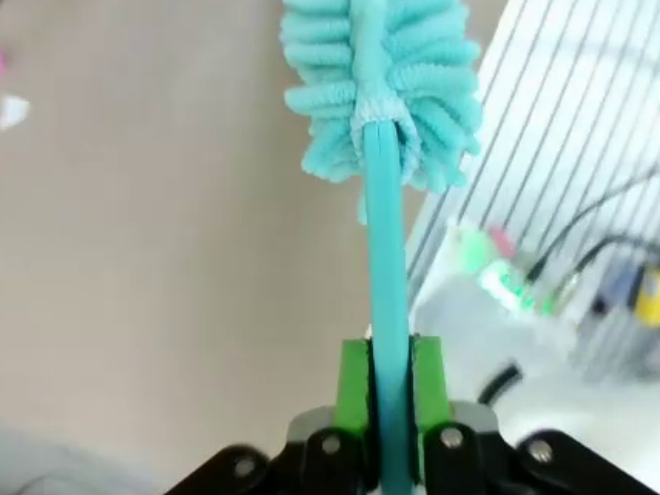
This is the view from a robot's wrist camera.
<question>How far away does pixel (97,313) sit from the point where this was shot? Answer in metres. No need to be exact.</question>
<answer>0.46 metres.</answer>
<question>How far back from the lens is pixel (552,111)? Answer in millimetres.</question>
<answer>601 millimetres.</answer>
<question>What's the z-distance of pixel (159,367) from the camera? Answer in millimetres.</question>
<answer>489 millimetres.</answer>
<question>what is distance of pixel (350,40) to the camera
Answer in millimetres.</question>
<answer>151 millimetres.</answer>
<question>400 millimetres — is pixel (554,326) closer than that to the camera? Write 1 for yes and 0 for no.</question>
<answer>0</answer>
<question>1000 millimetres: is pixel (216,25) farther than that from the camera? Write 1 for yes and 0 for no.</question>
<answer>0</answer>
